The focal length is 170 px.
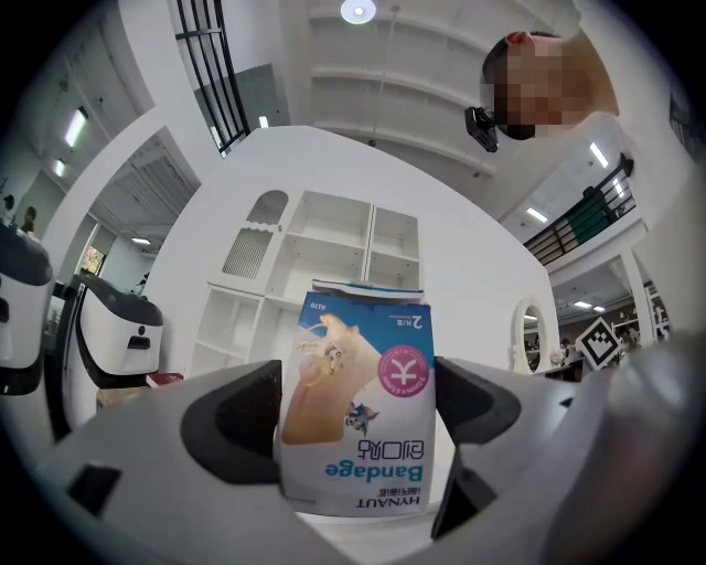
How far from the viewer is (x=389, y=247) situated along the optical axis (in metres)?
1.115

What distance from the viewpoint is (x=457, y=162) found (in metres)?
3.837

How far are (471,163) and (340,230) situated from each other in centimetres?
536.2

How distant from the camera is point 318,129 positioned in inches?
69.54

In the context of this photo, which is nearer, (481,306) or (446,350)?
(446,350)

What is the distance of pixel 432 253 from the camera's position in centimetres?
114.3

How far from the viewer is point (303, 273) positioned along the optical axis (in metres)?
0.958

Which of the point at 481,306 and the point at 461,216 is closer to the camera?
the point at 481,306

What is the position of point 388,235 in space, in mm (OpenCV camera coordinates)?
(227, -316, 1130)

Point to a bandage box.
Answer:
[360,403]

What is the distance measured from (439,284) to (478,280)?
0.378 metres

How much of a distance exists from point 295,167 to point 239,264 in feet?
4.109

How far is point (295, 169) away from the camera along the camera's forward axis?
1364 mm

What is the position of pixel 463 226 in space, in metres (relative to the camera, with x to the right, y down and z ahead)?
(0.962, -0.484, 1.304)

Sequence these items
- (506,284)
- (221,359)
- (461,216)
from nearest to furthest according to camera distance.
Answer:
(221,359) < (506,284) < (461,216)

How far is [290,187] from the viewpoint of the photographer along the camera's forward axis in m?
0.852

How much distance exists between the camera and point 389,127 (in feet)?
11.587

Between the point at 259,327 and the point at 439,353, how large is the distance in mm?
969
